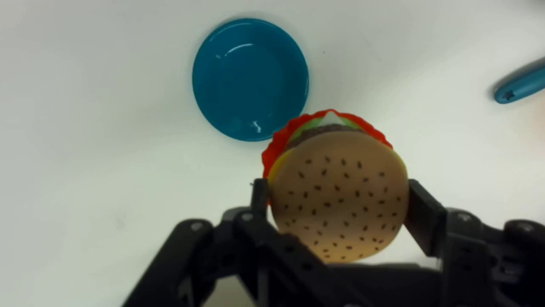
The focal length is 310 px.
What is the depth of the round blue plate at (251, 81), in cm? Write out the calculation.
True size: about 9.9 cm
Opposite edges: (203, 115), (295, 41)
Size in the image = sqrt((295 - 203)^2 + (115 - 41)^2) = 118 px
Depth = focal length * true size / size in the image = 310 * 9.9 / 118 = 26.0 cm
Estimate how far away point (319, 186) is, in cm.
13.7
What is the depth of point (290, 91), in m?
0.260
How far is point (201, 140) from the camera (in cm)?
28.7
